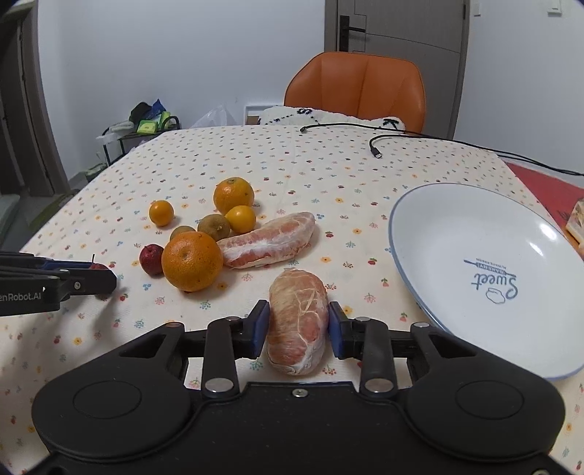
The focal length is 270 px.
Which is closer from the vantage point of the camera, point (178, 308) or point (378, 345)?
point (378, 345)

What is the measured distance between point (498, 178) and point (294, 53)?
1480 mm

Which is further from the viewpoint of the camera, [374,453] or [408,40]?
[408,40]

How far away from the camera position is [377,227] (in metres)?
0.244

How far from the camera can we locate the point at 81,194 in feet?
1.020

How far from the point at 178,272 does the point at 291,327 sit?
0.090m

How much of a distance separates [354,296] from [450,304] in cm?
7.2

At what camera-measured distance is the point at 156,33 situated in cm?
125.2

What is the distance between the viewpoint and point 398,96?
725mm

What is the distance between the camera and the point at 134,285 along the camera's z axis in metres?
0.187

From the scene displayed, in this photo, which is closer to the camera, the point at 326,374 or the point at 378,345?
the point at 378,345

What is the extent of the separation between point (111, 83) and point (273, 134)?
2.026 metres

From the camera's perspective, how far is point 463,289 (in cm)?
17.9

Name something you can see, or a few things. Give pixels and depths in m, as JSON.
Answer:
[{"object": "empty white plate", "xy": [475, 226], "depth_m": 0.226}, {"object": "peeled pomelo segment", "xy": [298, 325], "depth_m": 0.122}, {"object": "long pomelo segment", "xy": [268, 239], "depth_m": 0.201}]

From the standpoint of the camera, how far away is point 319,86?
2.707 ft

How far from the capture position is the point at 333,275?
0.654ft

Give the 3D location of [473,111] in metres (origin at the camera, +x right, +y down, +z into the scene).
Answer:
(1.004, -0.746, 1.211)

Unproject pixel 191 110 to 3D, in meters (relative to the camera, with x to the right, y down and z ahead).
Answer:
(-0.755, -0.910, 1.634)
